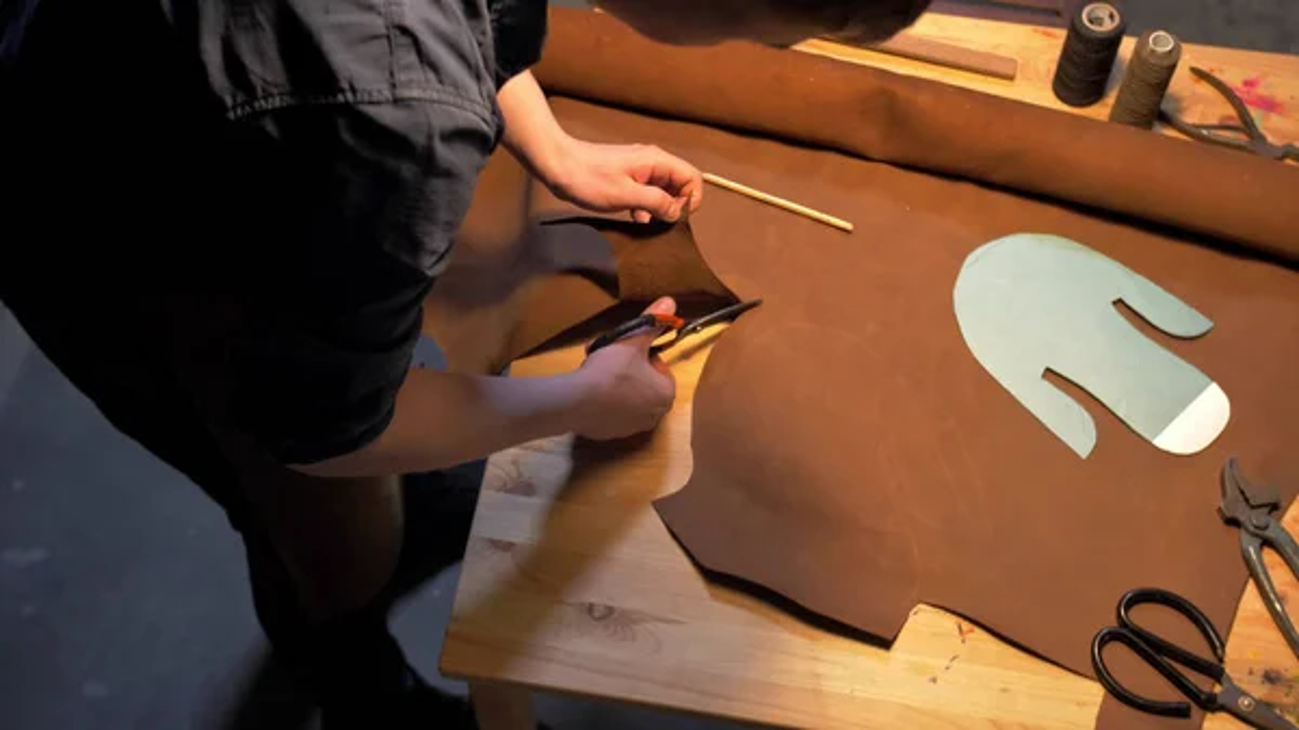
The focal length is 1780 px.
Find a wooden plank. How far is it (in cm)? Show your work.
Position in the image: (949, 55)
Edge pixels: (873, 44), (1018, 70)
Size in pixels = √((1018 - 873)² + (70 - 44)²) = 147 px
Actual size ≈ 19.2 cm
Distance from the camera = focal length × actual size / size in pixels = 1780 × 19.2 / 147 = 232.5 cm
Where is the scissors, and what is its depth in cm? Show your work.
Position in the image: (670, 326)
Edge pixels: (587, 345), (760, 302)
Size in pixels = √((760 - 587)² + (345 - 302)²) = 178 px
Actual size ≈ 20.3 cm
Distance from the camera = focal length × actual size / size in pixels = 1780 × 20.3 / 178 = 203.0 cm
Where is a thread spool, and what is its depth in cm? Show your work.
Position in the image: (1146, 79)
Edge pixels: (1129, 124), (1165, 31)
Size in pixels = √((1165 - 1129)² + (124 - 31)²) = 100 px
Actual size ≈ 12.4 cm
Distance from the camera = focal length × actual size / size in pixels = 1780 × 12.4 / 100 = 220.7 cm
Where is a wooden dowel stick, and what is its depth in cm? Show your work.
Position in the image: (778, 202)
Edge pixels: (704, 176), (851, 228)
Size in pixels = √((851 - 704)² + (228 - 176)²) = 156 px
Actual size ≈ 18.9 cm
Distance from the camera = focal length × actual size / size in pixels = 1780 × 18.9 / 156 = 215.7 cm
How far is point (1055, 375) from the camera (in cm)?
203.6
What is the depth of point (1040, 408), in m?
1.992
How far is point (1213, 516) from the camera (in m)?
1.924
